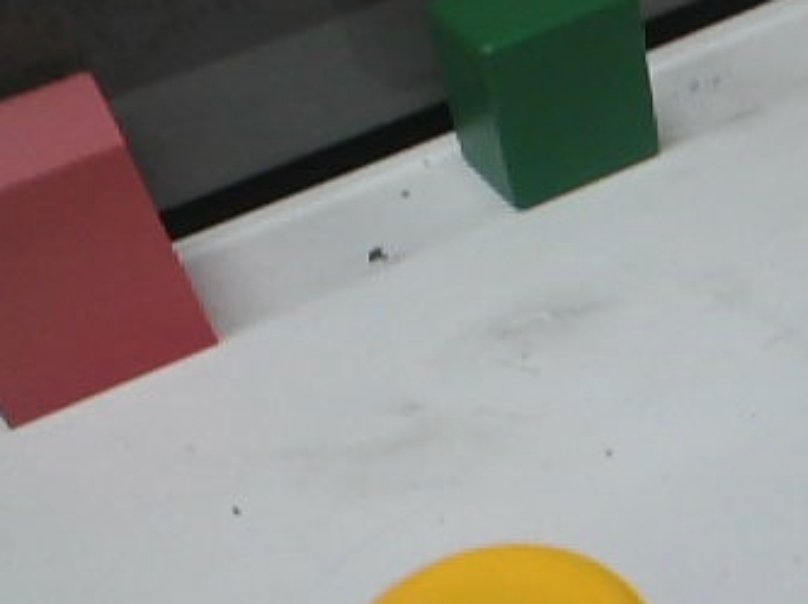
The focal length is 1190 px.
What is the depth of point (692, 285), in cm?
30.7
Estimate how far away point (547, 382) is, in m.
0.289
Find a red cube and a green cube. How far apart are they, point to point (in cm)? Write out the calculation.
Red cube: at (20, 217), depth ≈ 29.2 cm
Green cube: at (537, 42), depth ≈ 32.7 cm
Offset across the image ≈ 13.8 cm
Depth offset = 32.7 - 29.2 = 3.5 cm
Straight-line distance = √(offset across the image² + depth offset²) = √(13.8² + 3.5²) = 14.2 cm
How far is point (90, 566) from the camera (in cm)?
27.2
